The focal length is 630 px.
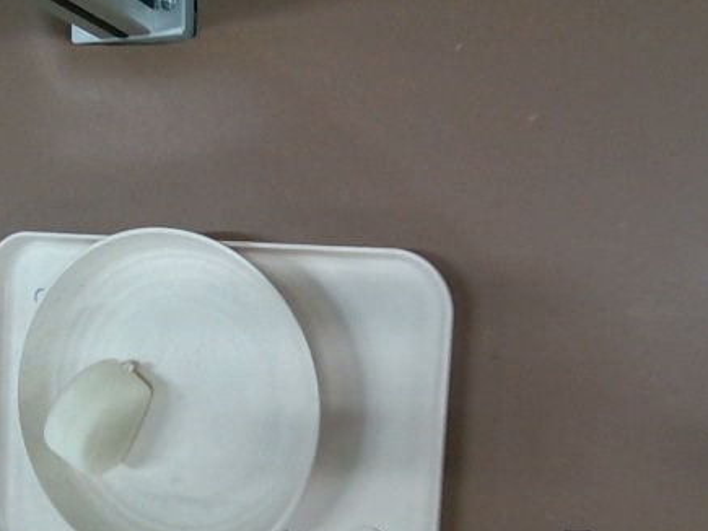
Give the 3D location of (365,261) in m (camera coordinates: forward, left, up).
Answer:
(0.354, -0.007, 0.002)

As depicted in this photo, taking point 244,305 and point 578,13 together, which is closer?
point 578,13

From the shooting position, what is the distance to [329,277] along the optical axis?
1.181 ft

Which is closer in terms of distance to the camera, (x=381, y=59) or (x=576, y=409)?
(x=576, y=409)

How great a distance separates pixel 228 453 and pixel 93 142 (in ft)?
0.70

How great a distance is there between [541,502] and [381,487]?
8.8 cm

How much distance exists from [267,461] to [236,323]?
0.08 meters

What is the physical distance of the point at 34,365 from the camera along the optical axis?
1.320ft

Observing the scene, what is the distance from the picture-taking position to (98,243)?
387mm

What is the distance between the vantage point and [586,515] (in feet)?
1.01

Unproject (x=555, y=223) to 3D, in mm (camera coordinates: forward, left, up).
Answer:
(322, -105, 22)

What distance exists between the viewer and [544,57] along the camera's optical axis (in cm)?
32.8

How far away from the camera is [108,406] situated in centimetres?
36.7

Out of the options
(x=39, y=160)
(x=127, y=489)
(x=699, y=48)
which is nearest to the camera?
(x=699, y=48)

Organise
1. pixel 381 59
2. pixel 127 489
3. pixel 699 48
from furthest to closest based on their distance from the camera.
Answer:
pixel 127 489, pixel 381 59, pixel 699 48

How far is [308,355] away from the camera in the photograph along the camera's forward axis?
0.36 meters

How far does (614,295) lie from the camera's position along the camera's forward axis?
31.1 centimetres

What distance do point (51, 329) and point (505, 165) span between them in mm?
288

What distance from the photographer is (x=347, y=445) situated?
35.3 cm

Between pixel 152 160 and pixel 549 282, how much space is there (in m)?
0.25

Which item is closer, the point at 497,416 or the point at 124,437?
the point at 497,416

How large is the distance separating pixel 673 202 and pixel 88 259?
329mm

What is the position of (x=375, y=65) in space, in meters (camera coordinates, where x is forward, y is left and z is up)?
(0.359, -0.013, 0.110)
